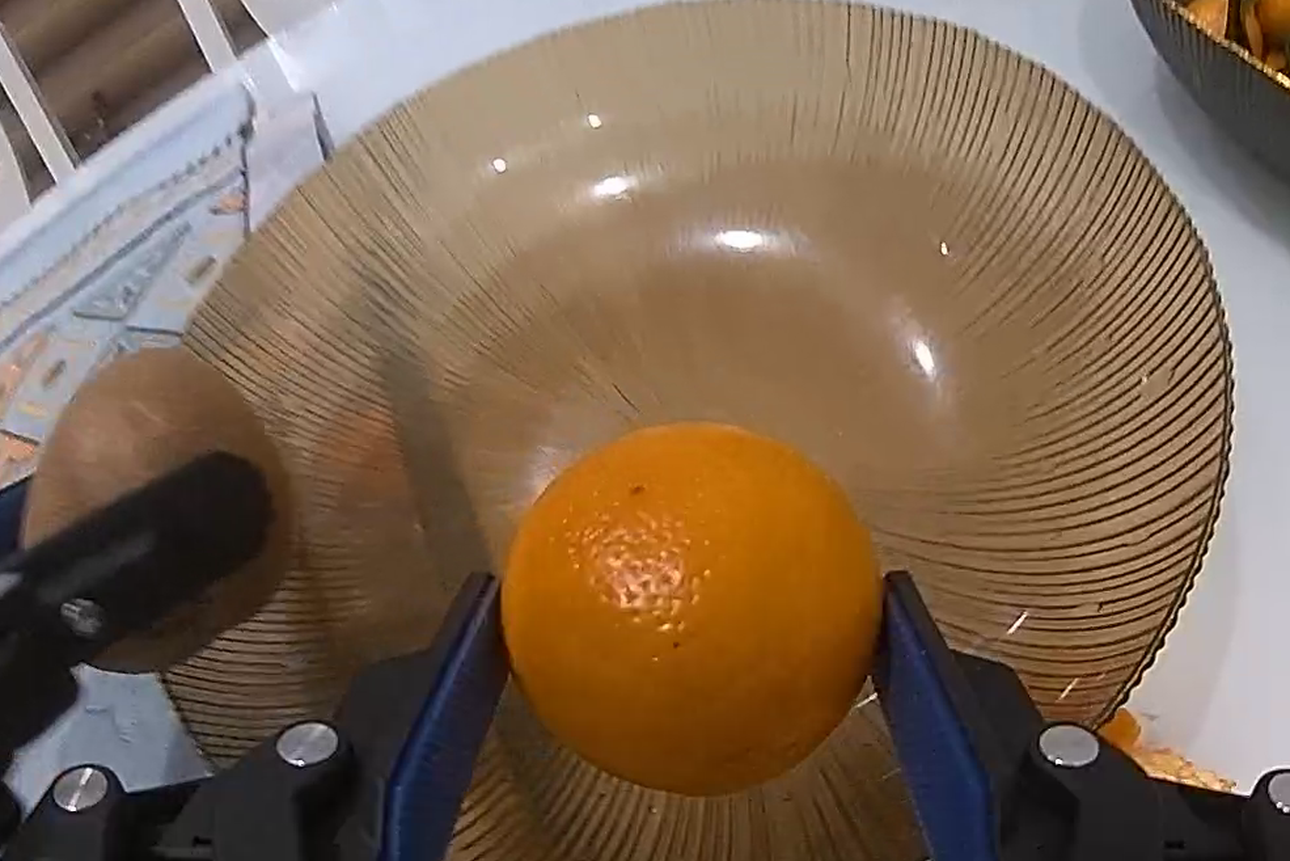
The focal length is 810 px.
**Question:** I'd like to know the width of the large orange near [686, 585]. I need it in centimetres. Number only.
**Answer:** 5.2

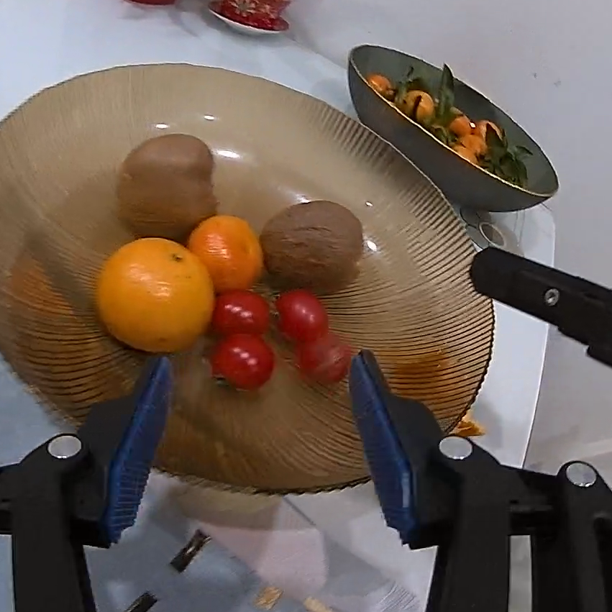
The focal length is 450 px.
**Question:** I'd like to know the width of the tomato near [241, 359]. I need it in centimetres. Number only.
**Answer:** 3.0

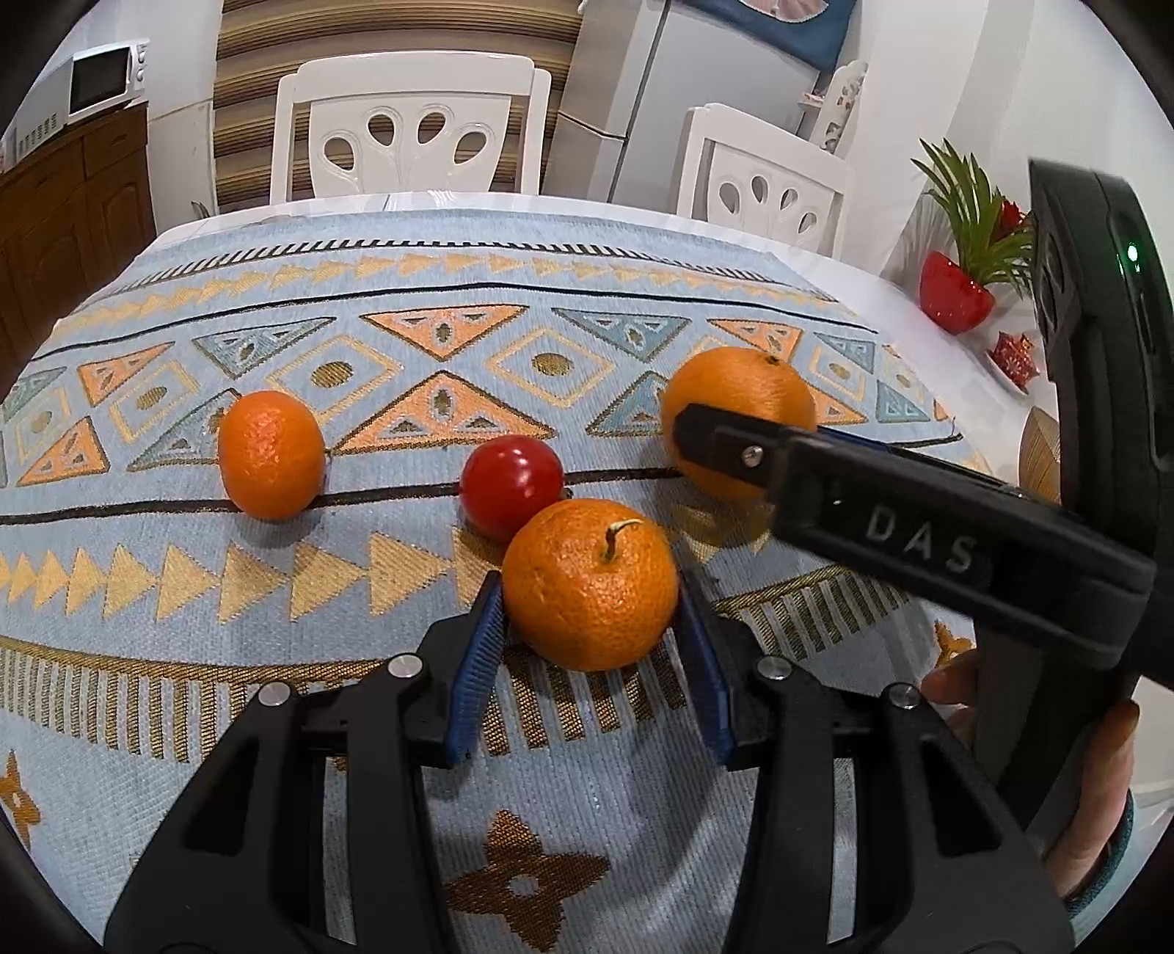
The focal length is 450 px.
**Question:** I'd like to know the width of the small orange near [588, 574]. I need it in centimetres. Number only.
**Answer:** 4.3

